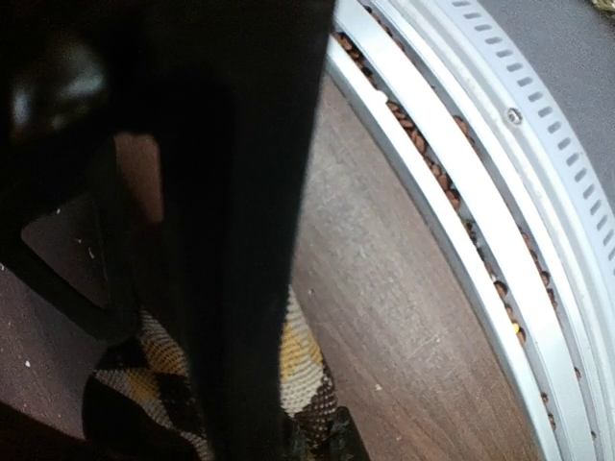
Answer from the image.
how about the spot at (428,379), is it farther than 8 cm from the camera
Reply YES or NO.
YES
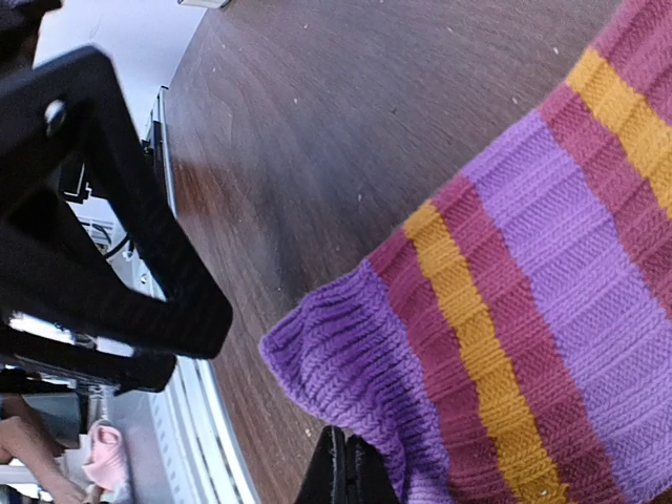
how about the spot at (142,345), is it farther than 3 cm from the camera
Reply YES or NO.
YES
